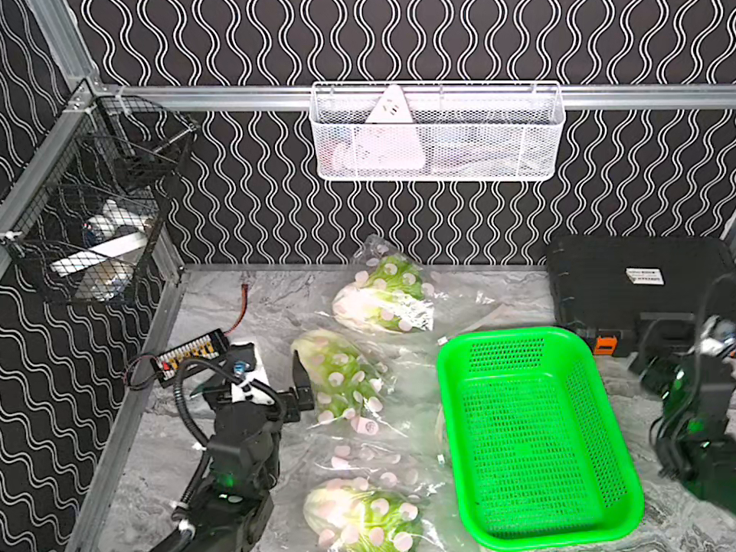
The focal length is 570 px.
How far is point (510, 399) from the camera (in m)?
1.025
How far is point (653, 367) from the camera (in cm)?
81.2
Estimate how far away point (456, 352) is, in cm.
100.7
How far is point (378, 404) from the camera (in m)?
0.920
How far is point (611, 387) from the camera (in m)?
1.040
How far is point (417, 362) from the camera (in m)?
1.062
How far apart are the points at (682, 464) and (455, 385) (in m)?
0.428
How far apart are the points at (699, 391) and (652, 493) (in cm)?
31.4
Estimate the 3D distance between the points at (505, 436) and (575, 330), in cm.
23.1
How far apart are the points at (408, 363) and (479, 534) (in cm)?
38.2
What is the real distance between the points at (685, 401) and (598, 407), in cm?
22.1
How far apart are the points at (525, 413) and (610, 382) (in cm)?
17.9
